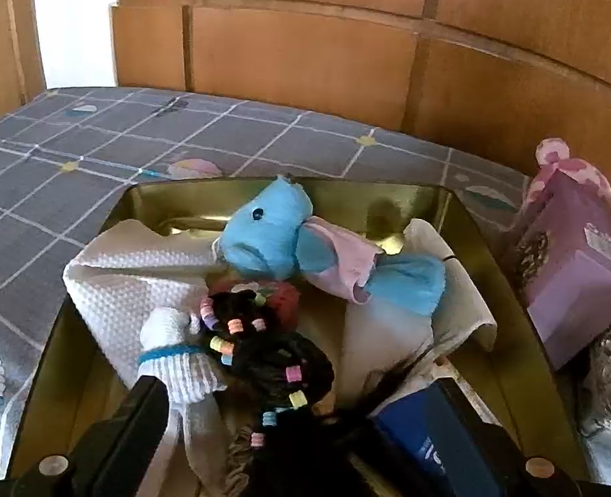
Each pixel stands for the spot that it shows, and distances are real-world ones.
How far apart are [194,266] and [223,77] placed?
1.562 feet

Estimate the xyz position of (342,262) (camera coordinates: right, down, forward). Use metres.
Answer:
(0.022, 0.009, 0.249)

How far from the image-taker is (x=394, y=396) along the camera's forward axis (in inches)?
7.60

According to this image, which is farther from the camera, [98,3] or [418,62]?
[98,3]

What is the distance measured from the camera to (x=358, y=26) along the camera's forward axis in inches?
20.29

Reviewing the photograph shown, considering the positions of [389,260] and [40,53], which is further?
[40,53]

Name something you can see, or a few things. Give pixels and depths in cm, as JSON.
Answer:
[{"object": "white towel", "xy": [125, 285], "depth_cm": 23.8}, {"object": "gold tray", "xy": [494, 276], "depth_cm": 26.4}, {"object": "purple box", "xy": [568, 265], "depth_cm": 20.9}, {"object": "white sock", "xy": [182, 359], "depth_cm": 19.5}, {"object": "blue stuffed toy", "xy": [272, 232], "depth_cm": 26.3}]

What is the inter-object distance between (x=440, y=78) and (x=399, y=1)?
0.397 feet

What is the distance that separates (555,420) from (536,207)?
0.594 feet

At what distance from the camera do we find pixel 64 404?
7.67 inches

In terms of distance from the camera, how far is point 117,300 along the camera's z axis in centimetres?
23.0

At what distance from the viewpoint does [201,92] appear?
685 mm

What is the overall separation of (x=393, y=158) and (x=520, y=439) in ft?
1.169

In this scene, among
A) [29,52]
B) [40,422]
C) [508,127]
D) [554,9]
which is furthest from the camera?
[29,52]

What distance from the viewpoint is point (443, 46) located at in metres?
0.485

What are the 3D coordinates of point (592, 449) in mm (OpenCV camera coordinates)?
(194, 131, 202)

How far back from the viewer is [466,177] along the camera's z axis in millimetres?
465

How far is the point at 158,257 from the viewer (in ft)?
0.873
